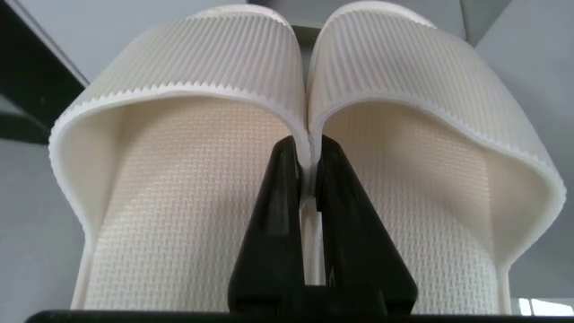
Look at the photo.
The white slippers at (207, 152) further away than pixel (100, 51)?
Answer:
no
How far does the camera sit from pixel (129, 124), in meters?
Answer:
about 0.171 m
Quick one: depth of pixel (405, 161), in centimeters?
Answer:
about 17.3 cm
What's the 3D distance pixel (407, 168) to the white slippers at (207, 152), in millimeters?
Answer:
about 119 mm
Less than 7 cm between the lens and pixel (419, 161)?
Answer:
no
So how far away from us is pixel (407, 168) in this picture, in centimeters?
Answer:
about 17.1 cm
